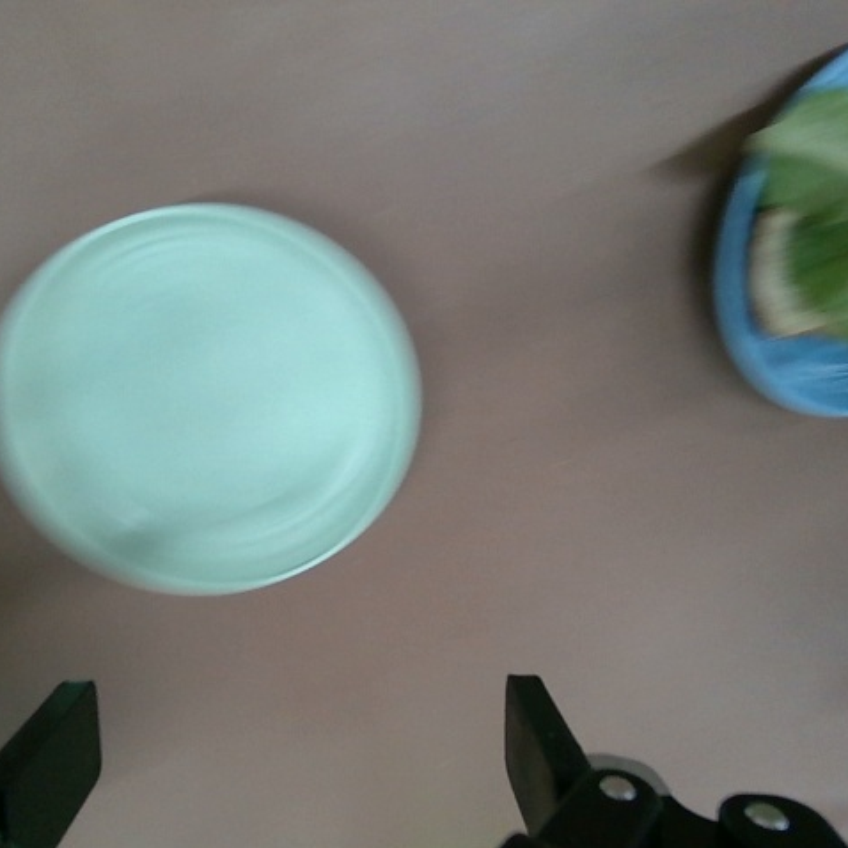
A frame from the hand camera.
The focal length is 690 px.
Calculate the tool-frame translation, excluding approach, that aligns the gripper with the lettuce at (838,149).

To line the gripper up with the lettuce at (838,149) in its own frame, it should move 23.0 cm right and 17.7 cm up.

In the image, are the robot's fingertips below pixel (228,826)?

No.

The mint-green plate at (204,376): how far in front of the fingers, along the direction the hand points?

18.8 cm forward.

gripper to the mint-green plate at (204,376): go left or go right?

I'm going with left.

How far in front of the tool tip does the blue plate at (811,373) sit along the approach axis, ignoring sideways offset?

That'd be 23.1 cm.

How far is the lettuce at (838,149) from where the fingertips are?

33.2 cm, roughly.

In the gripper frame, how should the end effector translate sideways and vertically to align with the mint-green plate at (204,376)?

Move the gripper 6.3 cm left and 7.4 cm up.

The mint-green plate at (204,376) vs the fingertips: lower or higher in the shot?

In the shot, the mint-green plate at (204,376) appears higher than the fingertips.

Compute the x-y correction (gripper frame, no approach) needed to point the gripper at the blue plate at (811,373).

The alignment correction needed for the blue plate at (811,373) in the tool frame is 27.2 cm right and 7.6 cm up.

